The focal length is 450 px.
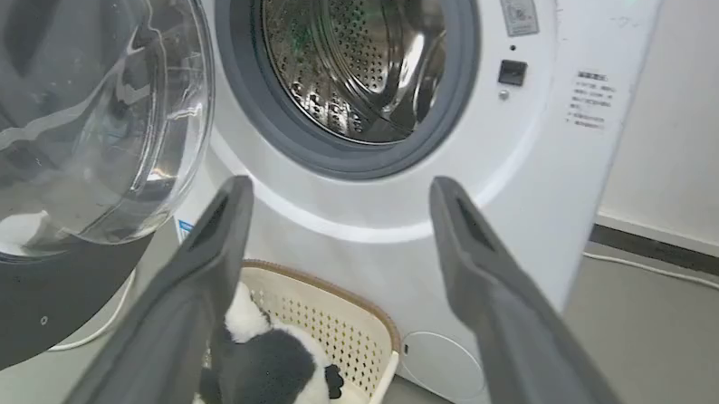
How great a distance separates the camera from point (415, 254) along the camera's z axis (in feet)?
1.75

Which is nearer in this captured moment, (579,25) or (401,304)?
(579,25)

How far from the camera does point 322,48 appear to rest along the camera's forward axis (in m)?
0.83

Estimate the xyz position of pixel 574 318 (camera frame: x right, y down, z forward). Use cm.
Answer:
(36.6, 19.7, 80.1)

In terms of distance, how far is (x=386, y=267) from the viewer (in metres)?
0.57

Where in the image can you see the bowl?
(32, 69)

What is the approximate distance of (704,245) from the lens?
34.71 inches

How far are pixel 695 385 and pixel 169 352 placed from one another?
857 mm

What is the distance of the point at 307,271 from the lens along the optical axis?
2.112 feet

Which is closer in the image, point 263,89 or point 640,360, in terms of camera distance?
point 263,89

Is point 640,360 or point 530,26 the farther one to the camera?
point 640,360

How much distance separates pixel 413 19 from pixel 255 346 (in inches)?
23.51

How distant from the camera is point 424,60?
812 mm

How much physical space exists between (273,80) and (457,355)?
43.5cm

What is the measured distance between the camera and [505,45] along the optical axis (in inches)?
15.58

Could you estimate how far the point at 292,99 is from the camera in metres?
0.62

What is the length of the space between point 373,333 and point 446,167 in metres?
0.25

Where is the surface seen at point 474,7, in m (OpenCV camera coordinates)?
(0.104, -0.176, 0.396)
